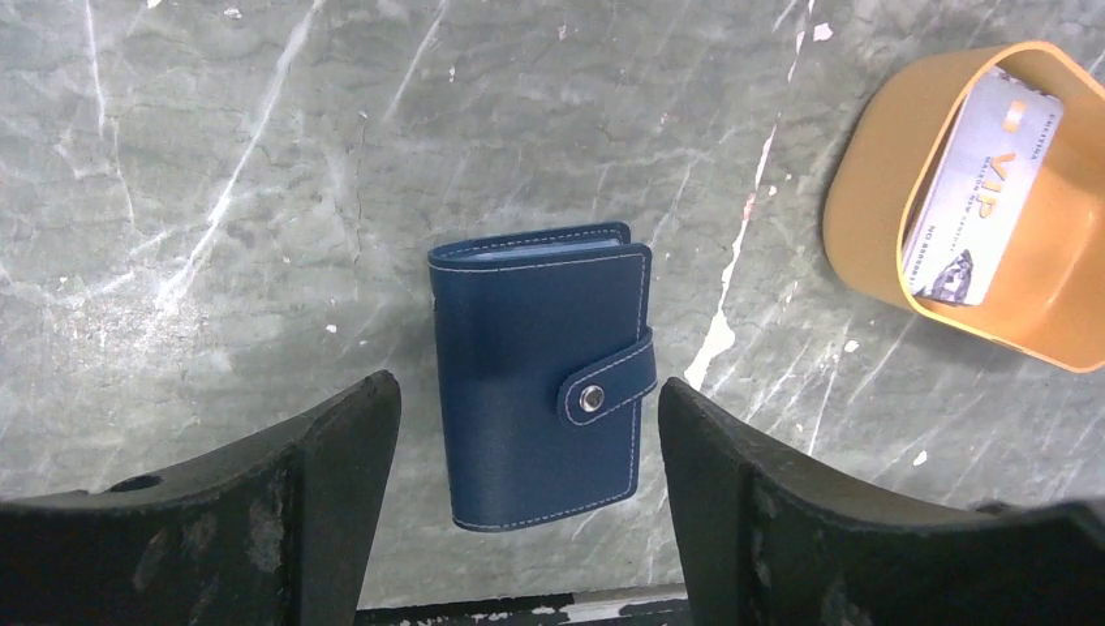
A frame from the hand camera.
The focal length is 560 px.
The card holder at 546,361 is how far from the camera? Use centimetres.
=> ~19.1 centimetres
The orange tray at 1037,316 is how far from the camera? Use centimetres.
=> ~30.3 centimetres
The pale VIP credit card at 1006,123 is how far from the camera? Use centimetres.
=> ~21.7 centimetres
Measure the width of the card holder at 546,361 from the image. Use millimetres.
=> ~78 millimetres
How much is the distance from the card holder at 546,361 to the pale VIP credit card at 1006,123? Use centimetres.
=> ~20.3 centimetres
